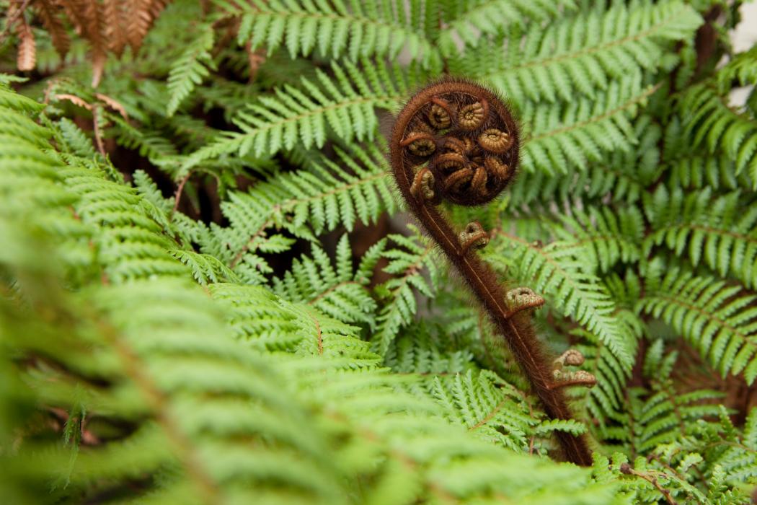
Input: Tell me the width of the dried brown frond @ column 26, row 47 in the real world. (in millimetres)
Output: 13 mm
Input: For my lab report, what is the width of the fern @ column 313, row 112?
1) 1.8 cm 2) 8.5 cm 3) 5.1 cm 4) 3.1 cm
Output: 3
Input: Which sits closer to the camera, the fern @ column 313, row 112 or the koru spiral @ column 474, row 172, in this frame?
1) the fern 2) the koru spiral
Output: 2
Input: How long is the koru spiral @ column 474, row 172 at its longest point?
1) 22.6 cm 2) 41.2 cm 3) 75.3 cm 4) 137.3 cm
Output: 1
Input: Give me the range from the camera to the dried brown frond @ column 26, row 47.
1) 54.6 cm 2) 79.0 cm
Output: 1
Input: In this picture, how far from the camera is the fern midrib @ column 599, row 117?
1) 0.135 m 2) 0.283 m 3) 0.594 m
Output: 3
